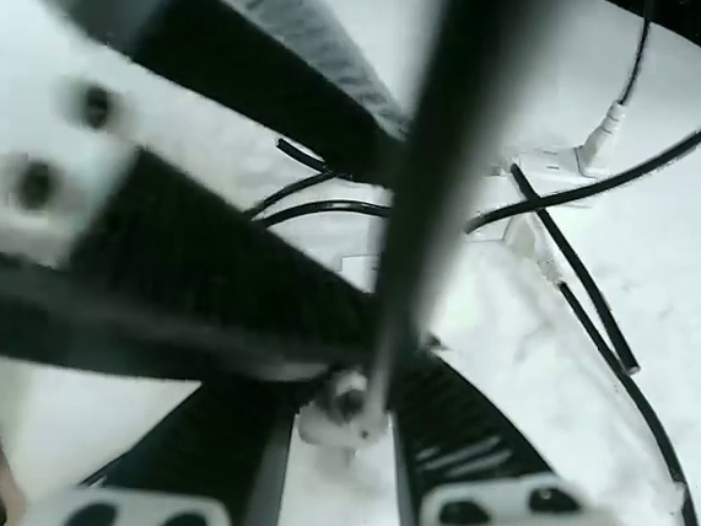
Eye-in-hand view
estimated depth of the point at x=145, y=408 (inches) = 8.9
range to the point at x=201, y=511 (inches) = 3.0
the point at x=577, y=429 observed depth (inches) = 9.2
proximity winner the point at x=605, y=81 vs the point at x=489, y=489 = point at x=489, y=489
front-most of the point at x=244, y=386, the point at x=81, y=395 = point at x=244, y=386
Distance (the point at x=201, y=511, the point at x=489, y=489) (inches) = 1.6
